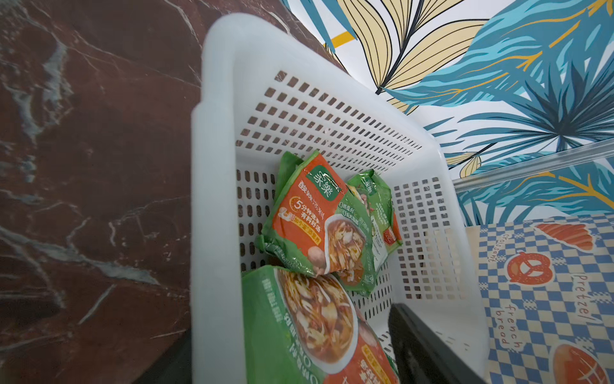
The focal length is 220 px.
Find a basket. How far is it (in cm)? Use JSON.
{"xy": [280, 101], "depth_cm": 15.8}
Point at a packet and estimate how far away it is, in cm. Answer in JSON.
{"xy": [316, 231], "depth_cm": 19.9}
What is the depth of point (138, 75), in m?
0.168
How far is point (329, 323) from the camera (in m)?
0.165
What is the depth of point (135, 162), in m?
0.154
